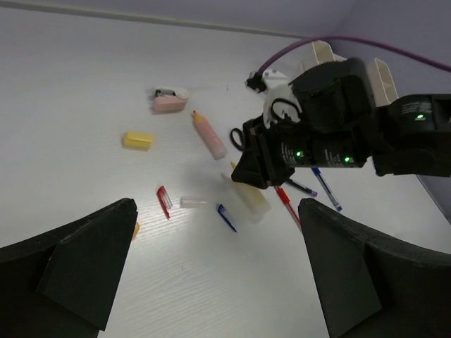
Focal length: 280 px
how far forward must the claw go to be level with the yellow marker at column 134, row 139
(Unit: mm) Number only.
221
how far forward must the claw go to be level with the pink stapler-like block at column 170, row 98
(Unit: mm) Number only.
317
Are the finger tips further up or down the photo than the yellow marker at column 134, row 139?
down
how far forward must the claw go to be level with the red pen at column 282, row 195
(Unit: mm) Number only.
199
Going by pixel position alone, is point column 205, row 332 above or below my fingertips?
below
